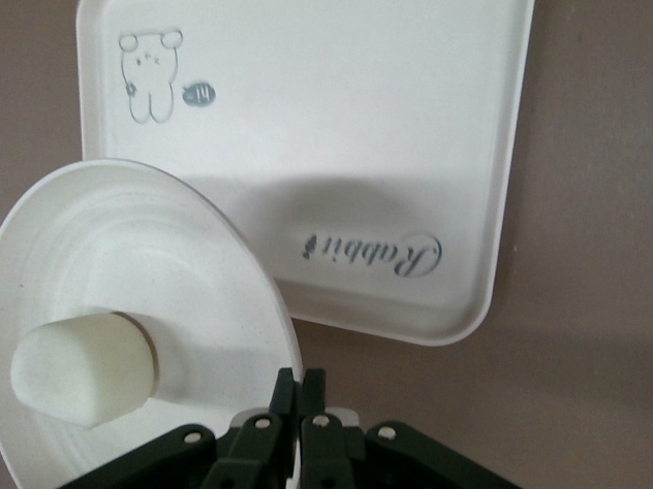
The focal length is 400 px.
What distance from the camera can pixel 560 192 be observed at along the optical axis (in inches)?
8.05

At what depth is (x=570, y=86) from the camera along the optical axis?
0.196 meters

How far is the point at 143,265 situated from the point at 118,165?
0.050m

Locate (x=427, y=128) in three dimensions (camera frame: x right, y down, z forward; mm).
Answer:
(56, -65, 222)

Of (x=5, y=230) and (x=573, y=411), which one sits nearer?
(x=5, y=230)

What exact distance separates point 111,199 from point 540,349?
0.238 m

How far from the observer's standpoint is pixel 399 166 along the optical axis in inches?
9.09

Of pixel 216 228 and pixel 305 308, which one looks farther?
pixel 305 308

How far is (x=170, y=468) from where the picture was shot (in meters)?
0.099

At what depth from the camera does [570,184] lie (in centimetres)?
20.2

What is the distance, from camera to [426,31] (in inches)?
8.44

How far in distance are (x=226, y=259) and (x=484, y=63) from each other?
0.164 metres

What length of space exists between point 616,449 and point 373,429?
0.184 meters

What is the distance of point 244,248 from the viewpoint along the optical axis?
0.162 metres

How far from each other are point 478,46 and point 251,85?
13.7cm

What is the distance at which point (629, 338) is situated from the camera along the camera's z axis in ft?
0.666

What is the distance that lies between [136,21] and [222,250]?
0.216m

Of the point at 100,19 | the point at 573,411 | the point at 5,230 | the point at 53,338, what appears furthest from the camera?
the point at 100,19

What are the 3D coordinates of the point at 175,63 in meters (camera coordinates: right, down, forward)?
(-0.105, -0.126, 0.277)

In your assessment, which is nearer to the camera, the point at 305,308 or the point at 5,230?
the point at 5,230

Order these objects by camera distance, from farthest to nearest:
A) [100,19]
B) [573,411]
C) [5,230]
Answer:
[100,19]
[573,411]
[5,230]

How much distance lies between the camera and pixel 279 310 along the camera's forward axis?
159mm

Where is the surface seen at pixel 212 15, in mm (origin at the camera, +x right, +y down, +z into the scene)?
(-75, -150, 260)
